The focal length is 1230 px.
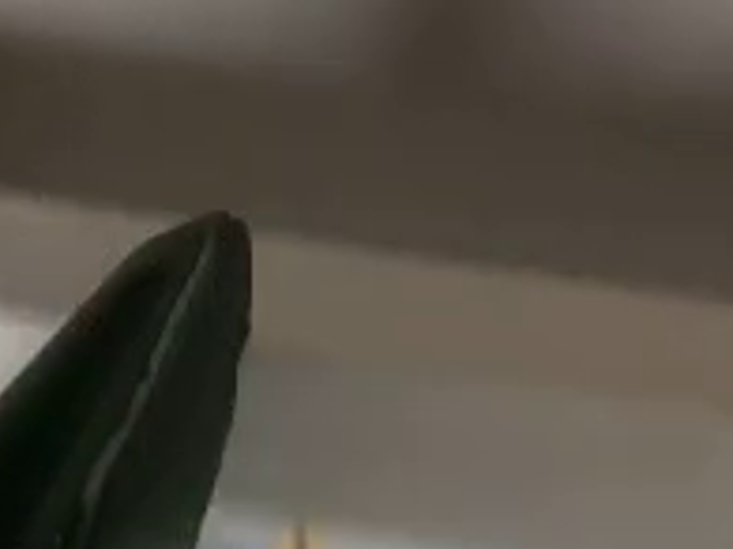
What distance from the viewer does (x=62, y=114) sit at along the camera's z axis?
33.3cm

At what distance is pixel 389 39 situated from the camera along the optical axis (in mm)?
319

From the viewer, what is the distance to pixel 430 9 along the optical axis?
31.8cm

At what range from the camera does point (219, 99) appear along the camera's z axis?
32.6 cm

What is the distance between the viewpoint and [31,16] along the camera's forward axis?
0.34m

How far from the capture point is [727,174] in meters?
0.30

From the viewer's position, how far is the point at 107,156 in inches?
12.97

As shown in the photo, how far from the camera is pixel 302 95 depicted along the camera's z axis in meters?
0.32

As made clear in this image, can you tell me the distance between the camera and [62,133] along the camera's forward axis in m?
0.33
